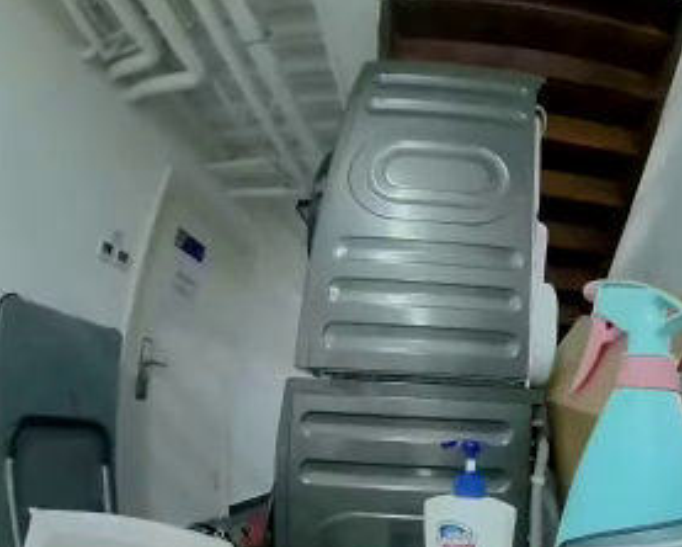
Find the depth of the blue cap. Report lengths in centimetres.
The blue cap is at a depth of 29 cm.
Between pixel (279,121) and pixel (264,383), what's closest to the camera?
Comparing pixel (279,121) and pixel (264,383), the smaller distance from the camera belongs to pixel (279,121).
